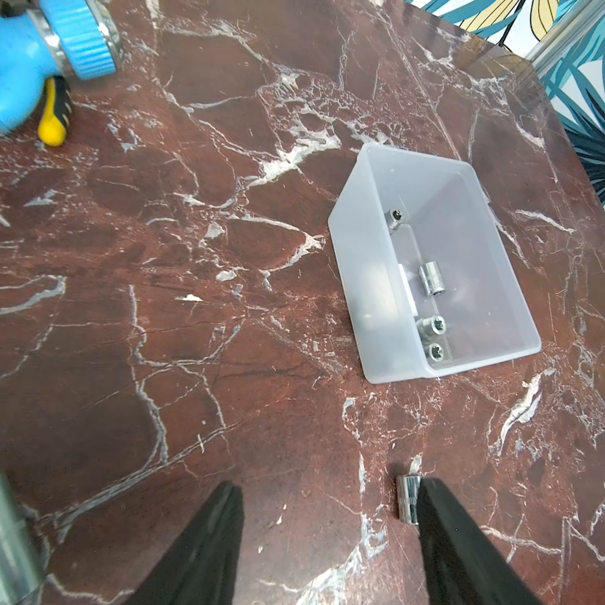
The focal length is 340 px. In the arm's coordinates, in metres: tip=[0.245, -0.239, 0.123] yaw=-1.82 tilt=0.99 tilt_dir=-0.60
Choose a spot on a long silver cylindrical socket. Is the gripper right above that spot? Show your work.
Long silver cylindrical socket: pixel (2, 553)
Going straight down, the gripper lands at: (232, 481)
Error right in the picture ≈ -0.089 m
Error up in the picture ≈ -0.022 m
Picture right, in the arm's axes = (cos(yaw), sin(yaw)) = (cos(-1.82), sin(-1.82)) = (-0.247, -0.969)
Picture up, in the arm's axes = (-sin(yaw), cos(yaw)) = (0.969, -0.247)
Move = error right * picture right + error up * picture up = -0.089 * (-0.247, -0.969) + (-0.022) * (0.969, -0.247) = (0.001, 0.092) m
Goal = tip + move = (0.245, -0.239) + (0.001, 0.092) = (0.246, -0.147) m
Length of the move = sqrt(0.001^2 + 0.092^2) = 0.092 m
Lined up (within 0.02 m)? 0.092 >= 0.02, so no
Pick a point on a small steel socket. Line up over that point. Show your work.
Small steel socket: pixel (432, 280)
Going straight down, the gripper lands at: (232, 481)
Error right in the picture ≈ 0.145 m
Error up in the picture ≈ 0.142 m
Picture right, in the arm's axes = (cos(yaw), sin(yaw)) = (cos(-1.82), sin(-1.82)) = (-0.247, -0.969)
Picture up, in the arm's axes = (-sin(yaw), cos(yaw)) = (0.969, -0.247)
Move = error right * picture right + error up * picture up = 0.145 * (-0.247, -0.969) + 0.142 * (0.969, -0.247) = (0.102, -0.176) m
Goal = tip + move = (0.245, -0.239) + (0.102, -0.176) = (0.347, -0.415) m
Length of the move = sqrt(0.102^2 + (-0.176)^2) = 0.203 m
Lined up before the move (within 0.02 m)? 0.203 >= 0.02, so no
